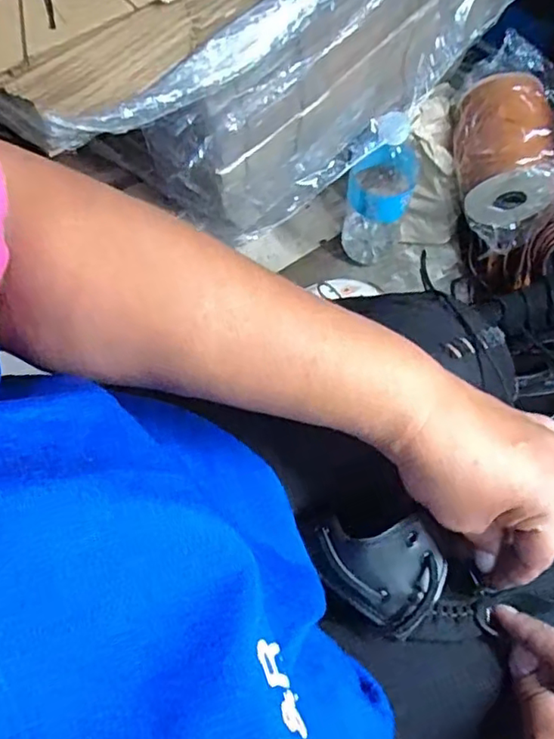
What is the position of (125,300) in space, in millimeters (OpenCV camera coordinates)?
(-58, -26, 229)

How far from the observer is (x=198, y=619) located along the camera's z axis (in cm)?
16.8

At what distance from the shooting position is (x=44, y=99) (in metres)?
0.38

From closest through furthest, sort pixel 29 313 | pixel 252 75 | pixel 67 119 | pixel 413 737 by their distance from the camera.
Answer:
pixel 29 313, pixel 413 737, pixel 67 119, pixel 252 75

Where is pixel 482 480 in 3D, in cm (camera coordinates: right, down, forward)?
(9.4, 5.1, 25.9)

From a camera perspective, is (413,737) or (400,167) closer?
(413,737)

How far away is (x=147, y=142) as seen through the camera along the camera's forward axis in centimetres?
42.1

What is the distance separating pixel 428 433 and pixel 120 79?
311 mm

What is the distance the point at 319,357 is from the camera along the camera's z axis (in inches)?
9.83

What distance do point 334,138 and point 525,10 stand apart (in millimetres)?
410

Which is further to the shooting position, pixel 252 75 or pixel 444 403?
pixel 252 75

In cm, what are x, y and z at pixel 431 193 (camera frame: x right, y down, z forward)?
(20.2, -22.7, 75.6)

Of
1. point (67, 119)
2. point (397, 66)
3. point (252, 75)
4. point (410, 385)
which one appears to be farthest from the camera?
point (397, 66)

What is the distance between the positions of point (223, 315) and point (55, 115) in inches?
8.85

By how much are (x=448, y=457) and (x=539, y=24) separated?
2.492ft

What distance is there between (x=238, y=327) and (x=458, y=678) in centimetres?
22.0

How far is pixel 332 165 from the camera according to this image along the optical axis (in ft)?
1.91

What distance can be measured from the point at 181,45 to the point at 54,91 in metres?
0.09

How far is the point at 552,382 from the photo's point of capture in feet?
2.03

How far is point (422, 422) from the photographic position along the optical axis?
258 mm

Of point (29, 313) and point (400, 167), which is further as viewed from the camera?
point (400, 167)

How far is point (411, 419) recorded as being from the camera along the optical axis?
25.7 centimetres

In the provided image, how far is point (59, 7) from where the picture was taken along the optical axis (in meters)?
0.37
